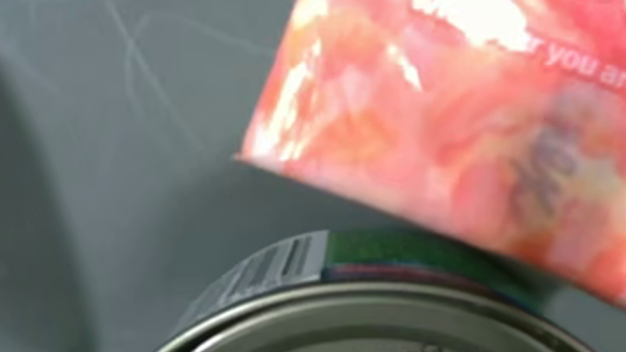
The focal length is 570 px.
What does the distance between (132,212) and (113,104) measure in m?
0.018

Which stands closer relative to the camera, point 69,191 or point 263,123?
point 263,123

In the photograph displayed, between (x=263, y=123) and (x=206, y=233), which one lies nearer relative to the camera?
(x=263, y=123)

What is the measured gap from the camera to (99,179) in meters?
0.099

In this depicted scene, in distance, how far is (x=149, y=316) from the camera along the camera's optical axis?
0.330ft

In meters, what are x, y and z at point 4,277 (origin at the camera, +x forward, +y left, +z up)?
(0.101, 0.053, -0.018)

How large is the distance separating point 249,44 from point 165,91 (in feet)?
0.052

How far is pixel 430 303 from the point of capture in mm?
61

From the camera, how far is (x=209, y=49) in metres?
0.094

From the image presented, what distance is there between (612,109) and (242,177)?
0.059 metres

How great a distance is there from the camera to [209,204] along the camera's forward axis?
0.321 feet

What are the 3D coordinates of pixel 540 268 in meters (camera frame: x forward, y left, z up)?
(0.059, -0.025, -0.010)

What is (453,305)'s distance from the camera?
0.061m

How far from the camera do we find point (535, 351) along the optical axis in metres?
0.061

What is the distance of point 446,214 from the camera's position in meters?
0.059

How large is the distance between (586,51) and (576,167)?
1.2cm

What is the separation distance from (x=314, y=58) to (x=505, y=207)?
0.026 metres

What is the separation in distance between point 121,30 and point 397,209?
5.9 cm

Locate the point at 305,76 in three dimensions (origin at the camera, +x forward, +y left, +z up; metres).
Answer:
(0.062, 0.001, 0.011)

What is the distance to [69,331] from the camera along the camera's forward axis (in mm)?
101
